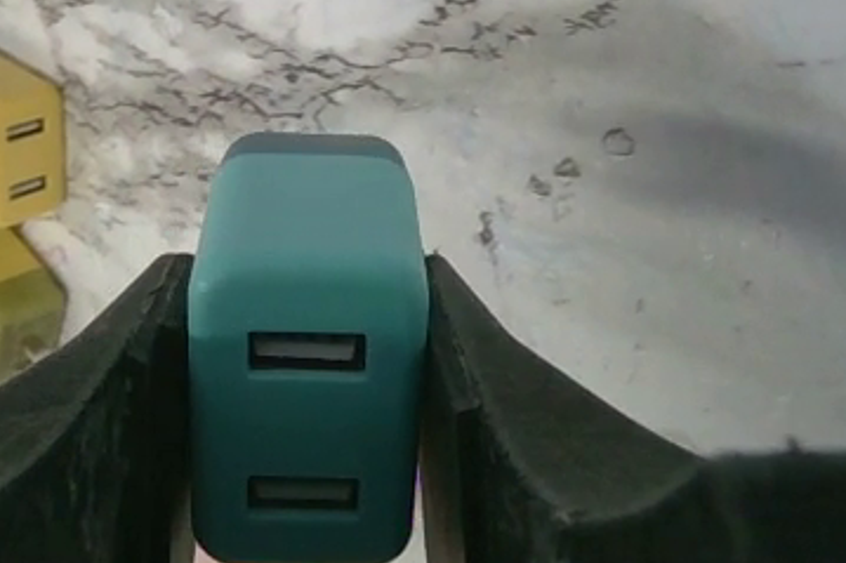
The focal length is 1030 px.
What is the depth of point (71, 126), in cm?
29.3
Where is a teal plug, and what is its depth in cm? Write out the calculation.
Position in the image: (307, 354)
Edge pixels: (189, 350), (423, 350)
Size in pixels = 423 - 189 = 234 px
Actual size ≈ 2.5 cm
Depth = focal length × actual size / size in pixels = 1030 × 2.5 / 234 = 11.0 cm
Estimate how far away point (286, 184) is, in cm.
12.6
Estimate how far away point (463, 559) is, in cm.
9.0
